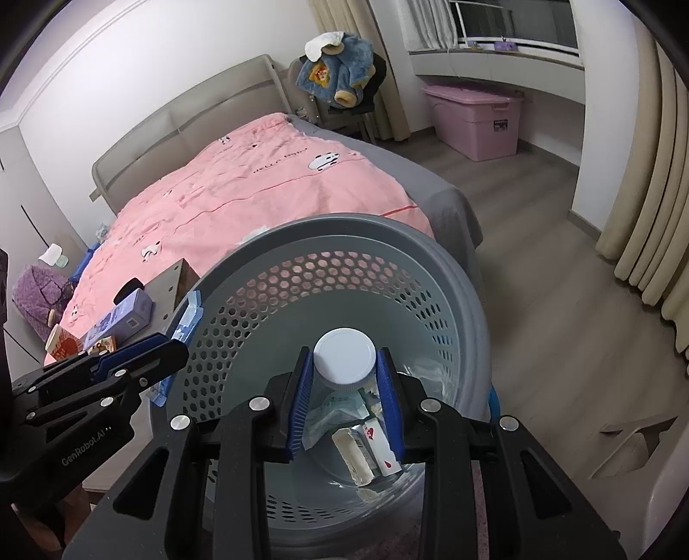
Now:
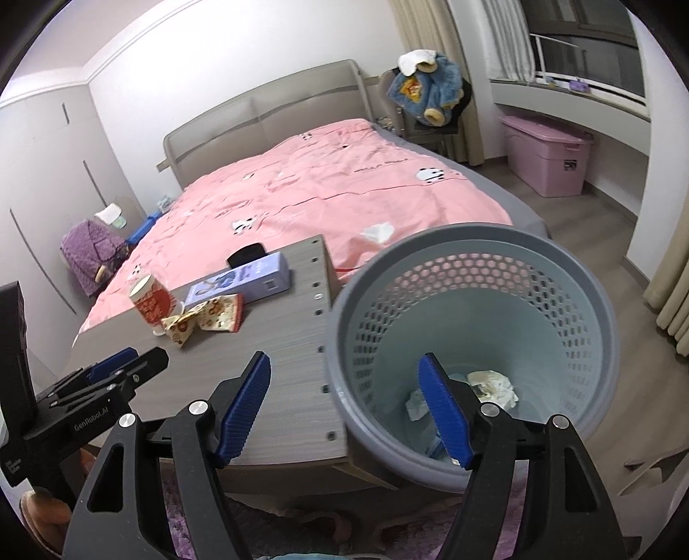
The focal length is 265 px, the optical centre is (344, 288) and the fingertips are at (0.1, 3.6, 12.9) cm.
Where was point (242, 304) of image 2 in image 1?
[116, 345]
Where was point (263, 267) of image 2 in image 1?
[125, 307]
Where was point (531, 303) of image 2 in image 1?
[396, 300]
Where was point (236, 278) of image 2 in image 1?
[110, 320]
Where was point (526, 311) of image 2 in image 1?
[393, 309]
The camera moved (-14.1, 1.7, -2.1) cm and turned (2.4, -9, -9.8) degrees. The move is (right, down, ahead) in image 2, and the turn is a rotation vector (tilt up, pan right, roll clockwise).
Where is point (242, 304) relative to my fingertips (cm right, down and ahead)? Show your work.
Match in image 1: (116, 345)
Lens distortion: too large to triangulate
Depth by eye: about 30.9 cm
Right of the camera: about -12.6 cm
Down from the camera: about 1.9 cm
From the fingertips = (right, down, depth) - fingertips = (-12.6, 1.9, 30.9) - (0.1, 3.6, 12.9) = (-12.7, -1.7, 18.0) cm
Between the fingers? no
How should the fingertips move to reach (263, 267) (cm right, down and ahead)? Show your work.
Match in image 1: (125, 307)
Lens distortion: too large to triangulate
Depth by eye: about 31.8 cm
Right of the camera: about -10.1 cm
Down from the camera: about -2.6 cm
From the fingertips = (right, down, depth) - fingertips = (-10.1, -2.6, 31.8) - (0.1, 3.6, 12.9) = (-10.2, -6.2, 18.9) cm
Between the fingers? no
